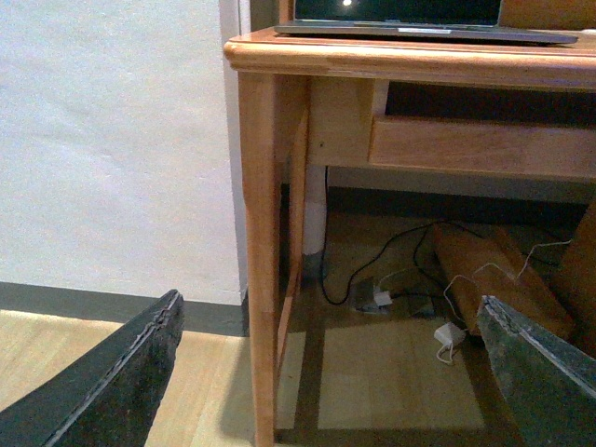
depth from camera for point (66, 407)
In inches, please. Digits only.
2.4
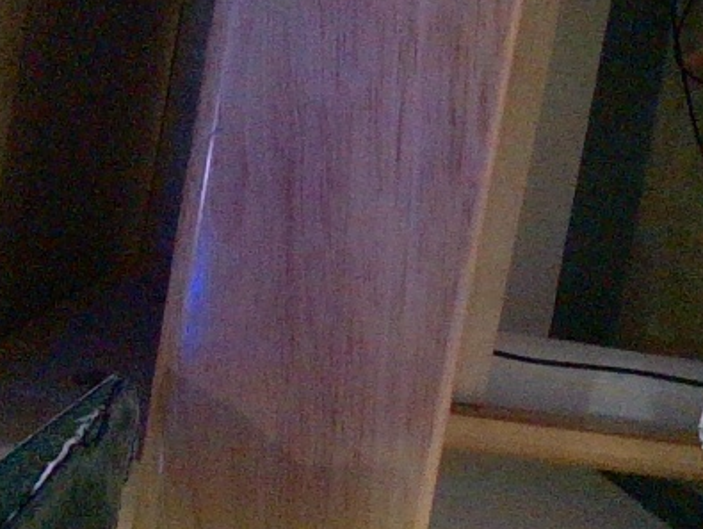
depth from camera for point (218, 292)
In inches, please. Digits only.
4.1
